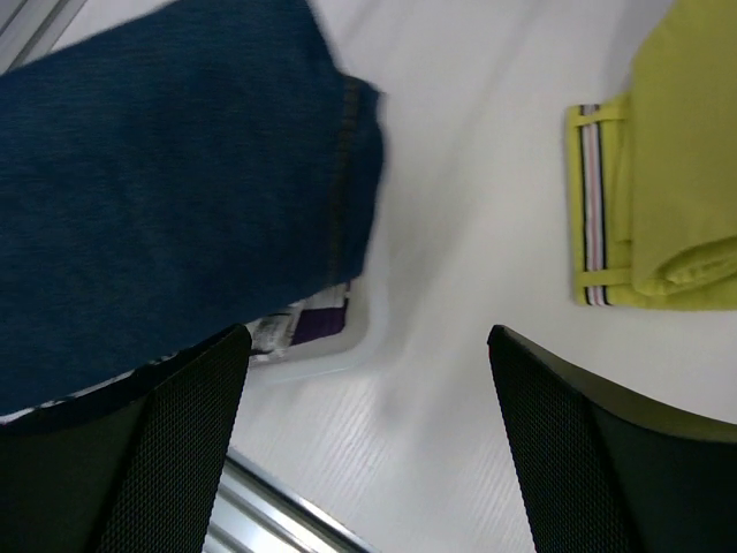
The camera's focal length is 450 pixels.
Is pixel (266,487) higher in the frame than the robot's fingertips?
no
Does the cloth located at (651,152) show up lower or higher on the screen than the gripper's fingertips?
higher
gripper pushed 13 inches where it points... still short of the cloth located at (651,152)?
no
